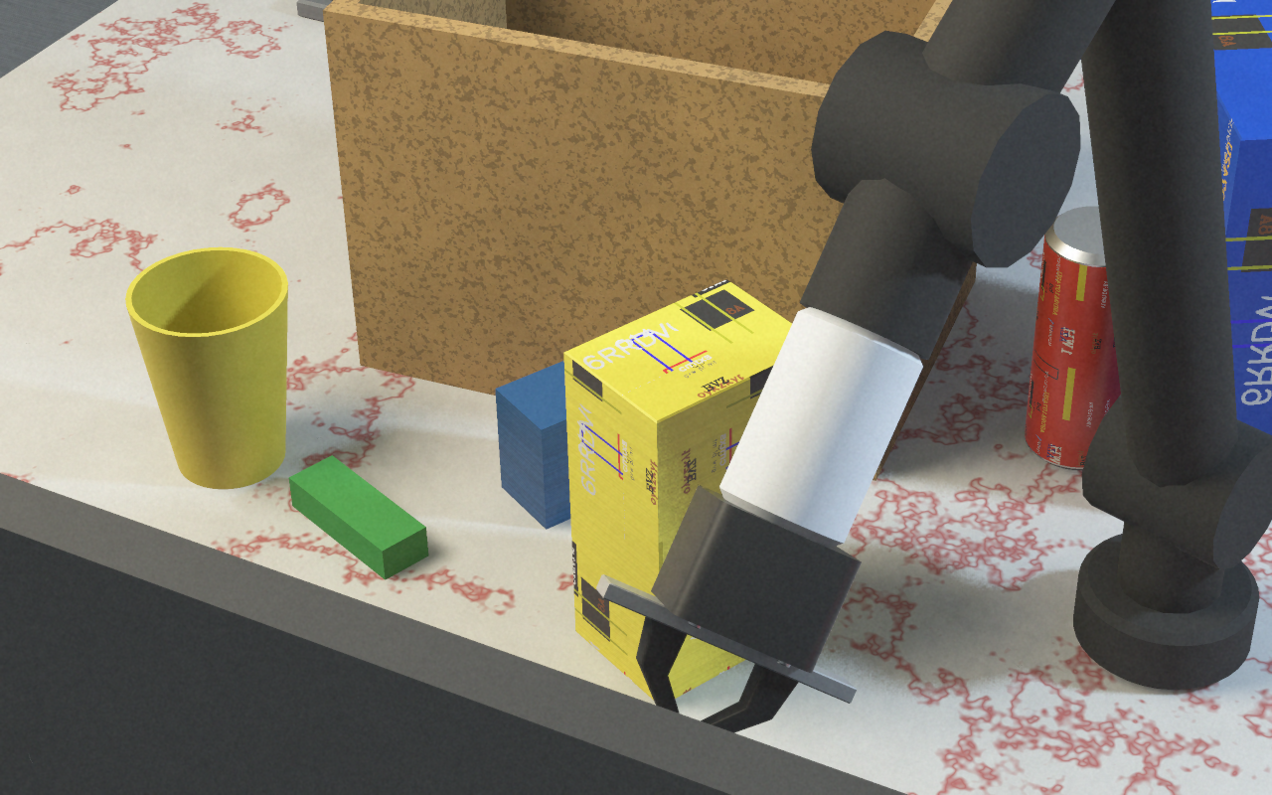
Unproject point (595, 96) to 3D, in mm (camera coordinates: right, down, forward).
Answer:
(-20, -147, 1157)

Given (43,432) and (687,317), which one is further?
(43,432)

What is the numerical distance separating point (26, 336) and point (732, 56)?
1.422ft

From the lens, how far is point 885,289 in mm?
800

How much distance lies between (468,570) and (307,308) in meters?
0.258

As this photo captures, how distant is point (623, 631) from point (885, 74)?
372 mm

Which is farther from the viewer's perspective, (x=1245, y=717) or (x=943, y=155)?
(x=1245, y=717)

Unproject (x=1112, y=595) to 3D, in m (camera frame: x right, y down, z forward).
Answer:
(0.222, 0.092, 1.100)

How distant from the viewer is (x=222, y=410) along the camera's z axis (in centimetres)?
119.4

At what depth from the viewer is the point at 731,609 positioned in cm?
79.8

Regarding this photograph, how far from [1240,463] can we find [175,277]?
0.546m

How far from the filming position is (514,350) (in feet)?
4.167

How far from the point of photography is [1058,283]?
1.170m

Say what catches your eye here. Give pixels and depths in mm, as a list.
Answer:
- can (1071, 343): 1183 mm

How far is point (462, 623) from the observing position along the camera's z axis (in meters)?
1.144

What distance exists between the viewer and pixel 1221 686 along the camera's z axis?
1.100m

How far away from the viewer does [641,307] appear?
122.1 centimetres

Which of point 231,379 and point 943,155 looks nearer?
point 943,155
